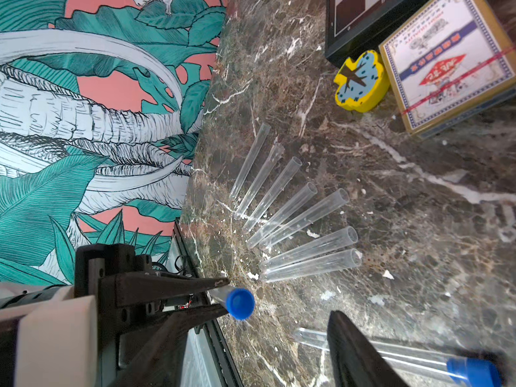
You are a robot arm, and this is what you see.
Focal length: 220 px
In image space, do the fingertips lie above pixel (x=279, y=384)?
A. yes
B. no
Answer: A
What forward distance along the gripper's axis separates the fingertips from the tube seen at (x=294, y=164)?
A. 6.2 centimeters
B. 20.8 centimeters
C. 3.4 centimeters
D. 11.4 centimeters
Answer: B
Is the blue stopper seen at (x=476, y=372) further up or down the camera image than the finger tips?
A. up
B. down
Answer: B
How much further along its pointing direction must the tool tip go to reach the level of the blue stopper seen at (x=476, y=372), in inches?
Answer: 0.3 inches
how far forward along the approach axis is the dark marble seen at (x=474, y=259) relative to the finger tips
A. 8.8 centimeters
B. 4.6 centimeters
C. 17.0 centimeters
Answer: B
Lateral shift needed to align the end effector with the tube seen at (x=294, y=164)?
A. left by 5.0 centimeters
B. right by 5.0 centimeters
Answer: B
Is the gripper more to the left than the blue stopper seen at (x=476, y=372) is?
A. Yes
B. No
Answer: A
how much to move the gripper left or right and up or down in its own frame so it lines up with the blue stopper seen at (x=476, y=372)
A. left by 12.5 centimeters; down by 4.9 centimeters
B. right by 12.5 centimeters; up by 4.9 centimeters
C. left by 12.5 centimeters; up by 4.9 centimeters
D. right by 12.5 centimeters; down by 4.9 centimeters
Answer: D
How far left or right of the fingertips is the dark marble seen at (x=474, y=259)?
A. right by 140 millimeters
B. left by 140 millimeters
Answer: A
